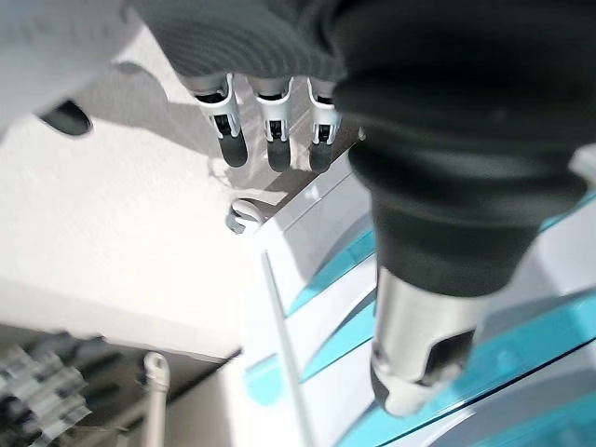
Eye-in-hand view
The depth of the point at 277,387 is 548 mm.
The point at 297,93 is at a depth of 680 mm.
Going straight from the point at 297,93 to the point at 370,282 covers 491 mm.
